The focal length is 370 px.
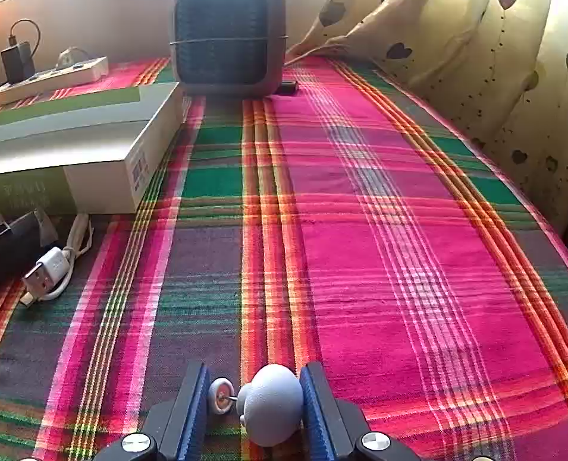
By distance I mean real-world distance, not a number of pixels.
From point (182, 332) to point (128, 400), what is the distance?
1.40 inches

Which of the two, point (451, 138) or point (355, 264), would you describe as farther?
point (451, 138)

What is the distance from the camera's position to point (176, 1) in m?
0.304

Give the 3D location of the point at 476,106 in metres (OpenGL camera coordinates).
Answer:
(0.366, 0.245, -0.604)

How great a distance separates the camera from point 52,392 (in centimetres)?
11.0

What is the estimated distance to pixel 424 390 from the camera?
12.2cm

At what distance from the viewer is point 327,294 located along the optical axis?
15.9cm

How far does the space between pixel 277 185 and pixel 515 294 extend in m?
0.154

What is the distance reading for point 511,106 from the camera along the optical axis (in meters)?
0.555

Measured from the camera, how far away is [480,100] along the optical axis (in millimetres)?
597

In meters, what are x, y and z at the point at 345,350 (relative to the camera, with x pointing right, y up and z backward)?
(0.024, -0.046, -0.135)

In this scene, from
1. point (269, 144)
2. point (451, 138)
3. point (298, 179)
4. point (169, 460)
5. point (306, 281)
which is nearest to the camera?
point (169, 460)

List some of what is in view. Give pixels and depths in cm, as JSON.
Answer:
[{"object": "little white knob", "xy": [272, 409], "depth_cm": 9.4}, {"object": "small round-headed pin", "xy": [219, 395], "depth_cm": 11.1}]

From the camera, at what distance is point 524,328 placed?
0.147m

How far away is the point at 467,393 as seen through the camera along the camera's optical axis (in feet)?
0.396

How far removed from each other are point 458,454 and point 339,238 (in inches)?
4.71

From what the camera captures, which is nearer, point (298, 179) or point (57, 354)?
point (57, 354)

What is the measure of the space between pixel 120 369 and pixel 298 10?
24.84 inches
